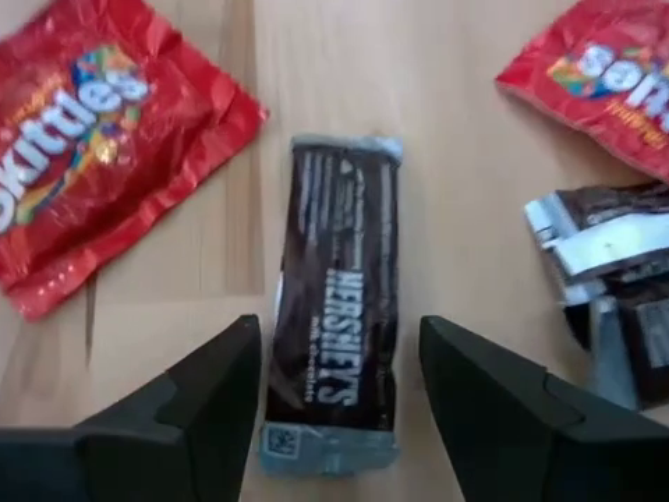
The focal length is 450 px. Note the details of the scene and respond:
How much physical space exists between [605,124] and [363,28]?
0.258 feet

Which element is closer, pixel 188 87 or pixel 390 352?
pixel 390 352

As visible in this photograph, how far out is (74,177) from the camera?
11.1 centimetres

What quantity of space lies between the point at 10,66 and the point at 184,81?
0.156 feet

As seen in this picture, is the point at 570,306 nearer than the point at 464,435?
No

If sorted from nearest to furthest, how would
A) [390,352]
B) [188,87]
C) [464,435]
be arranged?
[464,435] < [390,352] < [188,87]

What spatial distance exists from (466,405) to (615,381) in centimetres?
4.6

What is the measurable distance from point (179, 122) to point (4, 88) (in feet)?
0.157

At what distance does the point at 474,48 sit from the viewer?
15.0cm

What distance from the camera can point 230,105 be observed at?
0.127m

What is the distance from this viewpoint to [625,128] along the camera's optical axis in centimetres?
13.3

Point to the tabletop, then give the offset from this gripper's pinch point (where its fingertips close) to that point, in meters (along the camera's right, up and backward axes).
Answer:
(436, 84), offset (0.030, 0.072, -0.033)

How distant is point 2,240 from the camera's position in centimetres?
10.7

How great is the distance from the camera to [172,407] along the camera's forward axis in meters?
0.061

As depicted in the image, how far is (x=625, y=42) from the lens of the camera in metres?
0.146

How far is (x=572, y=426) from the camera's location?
0.198 ft

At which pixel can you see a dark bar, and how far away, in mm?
(337, 321), 104 mm

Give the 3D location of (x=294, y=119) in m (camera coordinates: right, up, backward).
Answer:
(-0.012, 0.039, -0.134)

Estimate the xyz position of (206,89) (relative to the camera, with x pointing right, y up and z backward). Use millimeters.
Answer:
(-36, 46, -127)
